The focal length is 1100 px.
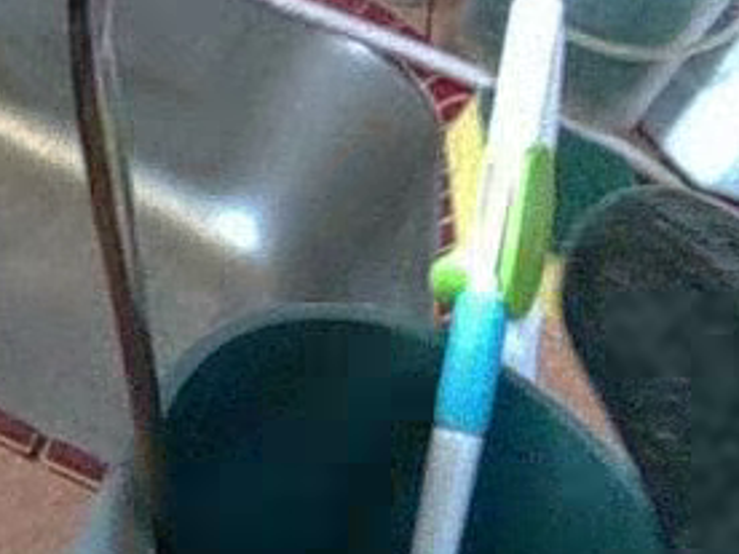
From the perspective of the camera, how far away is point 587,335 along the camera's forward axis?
0.103 meters

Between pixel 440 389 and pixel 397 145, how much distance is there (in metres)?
0.336

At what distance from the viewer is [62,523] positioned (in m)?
0.218

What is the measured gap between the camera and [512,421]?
16.4 centimetres

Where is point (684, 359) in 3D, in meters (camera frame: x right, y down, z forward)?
(0.024, 0.006, 0.088)

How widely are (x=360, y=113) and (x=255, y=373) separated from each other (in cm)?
35.5

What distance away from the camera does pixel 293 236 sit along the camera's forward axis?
527mm

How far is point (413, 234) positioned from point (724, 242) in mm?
339

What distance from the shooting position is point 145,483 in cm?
12.6

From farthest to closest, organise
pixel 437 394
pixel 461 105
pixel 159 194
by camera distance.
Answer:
pixel 159 194 → pixel 461 105 → pixel 437 394

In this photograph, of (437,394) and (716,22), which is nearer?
(437,394)

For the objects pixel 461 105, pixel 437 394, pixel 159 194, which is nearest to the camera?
pixel 437 394

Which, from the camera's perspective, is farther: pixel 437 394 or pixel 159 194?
pixel 159 194

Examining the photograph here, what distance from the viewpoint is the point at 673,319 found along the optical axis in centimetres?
9.1

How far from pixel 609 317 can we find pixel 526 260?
5.8cm

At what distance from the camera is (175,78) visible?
0.511 metres

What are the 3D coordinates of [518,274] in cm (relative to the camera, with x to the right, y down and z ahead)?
(2.0, -0.1, 15.5)

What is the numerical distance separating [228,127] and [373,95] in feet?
0.252

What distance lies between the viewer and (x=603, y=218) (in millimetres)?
104

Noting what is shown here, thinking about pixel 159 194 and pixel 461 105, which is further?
pixel 159 194

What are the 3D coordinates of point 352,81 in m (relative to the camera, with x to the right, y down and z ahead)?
(-0.008, -0.089, 0.491)

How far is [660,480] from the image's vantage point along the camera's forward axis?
90 mm

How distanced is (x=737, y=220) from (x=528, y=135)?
6.2cm
